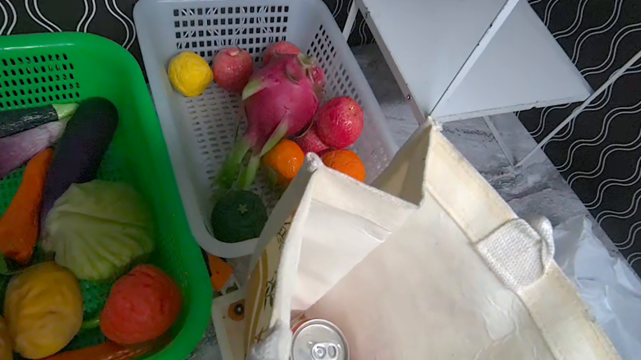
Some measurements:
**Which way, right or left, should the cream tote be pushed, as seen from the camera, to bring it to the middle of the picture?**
left

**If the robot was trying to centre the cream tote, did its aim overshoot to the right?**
no

